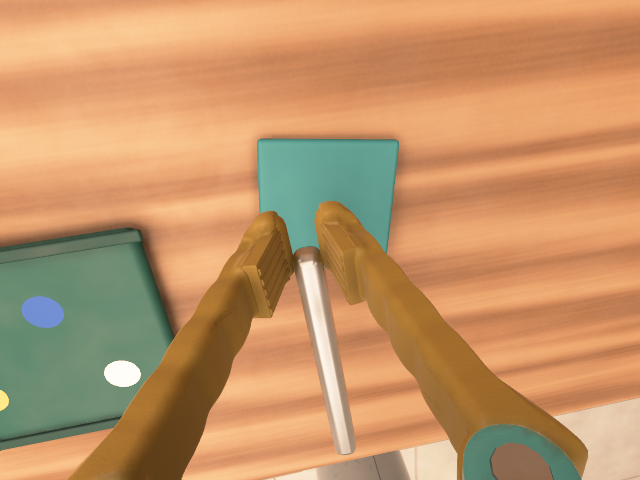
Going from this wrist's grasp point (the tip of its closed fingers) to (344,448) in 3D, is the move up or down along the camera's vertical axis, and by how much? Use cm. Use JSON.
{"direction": "down", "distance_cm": 13.0}

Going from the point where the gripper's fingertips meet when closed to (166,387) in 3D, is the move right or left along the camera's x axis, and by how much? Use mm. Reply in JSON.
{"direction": "left", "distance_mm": 31}

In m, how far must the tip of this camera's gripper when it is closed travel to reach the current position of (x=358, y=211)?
0.085

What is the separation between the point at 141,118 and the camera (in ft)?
0.709

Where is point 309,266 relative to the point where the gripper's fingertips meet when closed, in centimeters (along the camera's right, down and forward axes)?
(0.3, 1.3, -0.8)

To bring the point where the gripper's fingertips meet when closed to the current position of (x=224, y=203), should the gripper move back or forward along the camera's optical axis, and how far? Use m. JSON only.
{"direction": "forward", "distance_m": 0.066}

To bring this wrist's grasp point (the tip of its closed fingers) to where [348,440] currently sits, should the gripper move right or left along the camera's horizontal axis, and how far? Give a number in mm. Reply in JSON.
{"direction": "right", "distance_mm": 25}

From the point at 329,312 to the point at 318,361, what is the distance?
3.2cm

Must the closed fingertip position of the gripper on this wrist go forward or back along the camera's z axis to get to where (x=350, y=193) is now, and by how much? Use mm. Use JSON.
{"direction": "forward", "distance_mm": 70}

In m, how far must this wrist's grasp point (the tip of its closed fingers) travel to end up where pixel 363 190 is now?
0.085

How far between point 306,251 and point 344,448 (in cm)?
14.0

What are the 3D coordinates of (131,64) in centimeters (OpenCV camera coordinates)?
(-10.3, -9.6, 20.5)

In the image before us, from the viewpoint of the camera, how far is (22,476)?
1.020 ft

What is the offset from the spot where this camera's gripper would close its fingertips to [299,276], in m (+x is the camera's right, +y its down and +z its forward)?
(-0.002, 0.018, -0.005)

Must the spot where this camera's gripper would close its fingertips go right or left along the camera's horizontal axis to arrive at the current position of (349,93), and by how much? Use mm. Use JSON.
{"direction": "right", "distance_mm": 25}

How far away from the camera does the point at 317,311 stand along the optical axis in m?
0.181

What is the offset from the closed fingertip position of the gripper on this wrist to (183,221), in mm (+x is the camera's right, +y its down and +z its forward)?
(-81, -11, 67)

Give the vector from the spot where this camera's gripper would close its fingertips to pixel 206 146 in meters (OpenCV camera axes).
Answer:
(-0.061, -0.055, 0.051)

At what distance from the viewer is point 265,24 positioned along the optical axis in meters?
0.206
